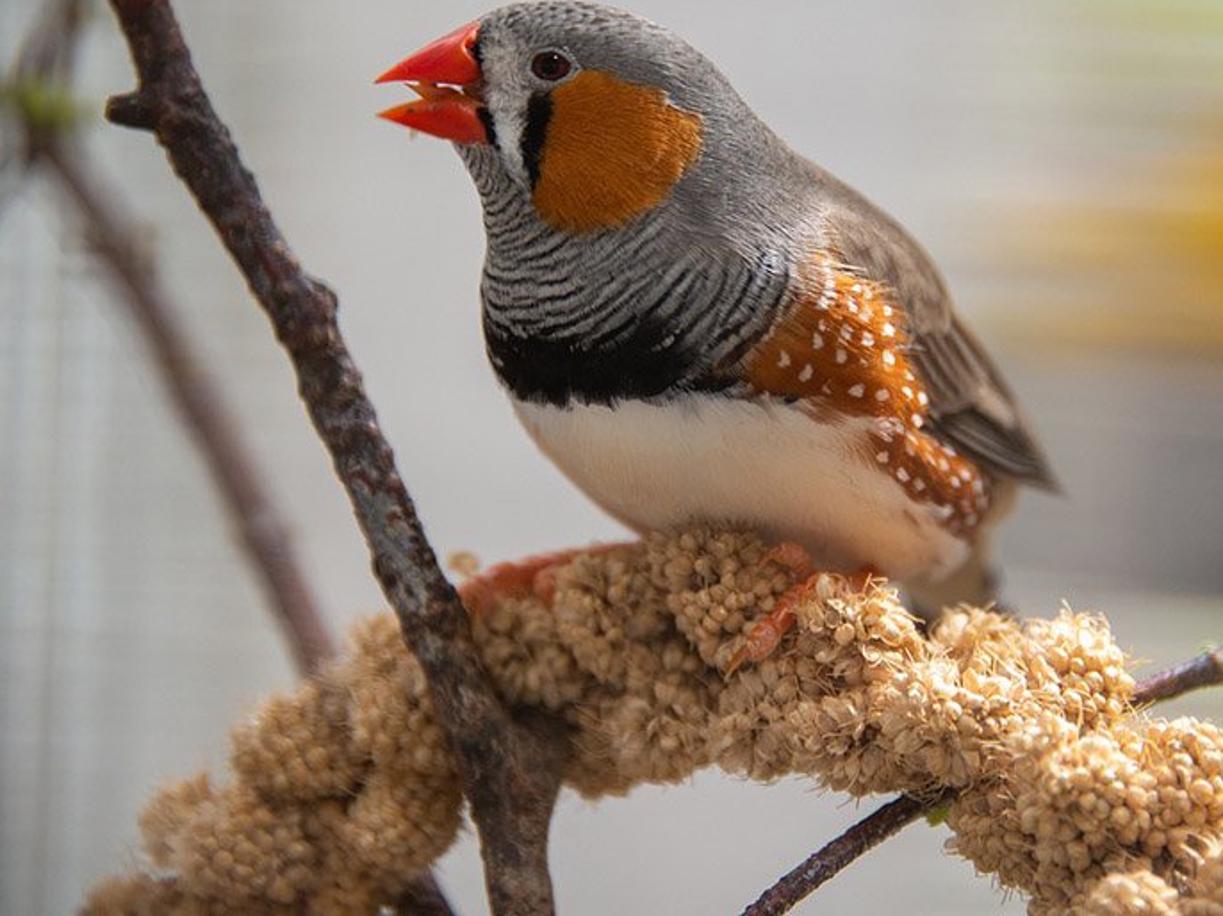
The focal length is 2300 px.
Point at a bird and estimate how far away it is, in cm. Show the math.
Pixel: (714, 305)
Endpoints: (441, 38), (986, 578)
Size in pixels = sqrt((986 - 441)^2 + (578 - 38)^2) = 767 px
Real size ≈ 8.5 cm
Depth = focal length * real size / size in pixels = 2300 * 8.5 / 767 = 25.5 cm
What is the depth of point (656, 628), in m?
0.243
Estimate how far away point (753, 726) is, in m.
0.230
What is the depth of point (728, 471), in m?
0.252
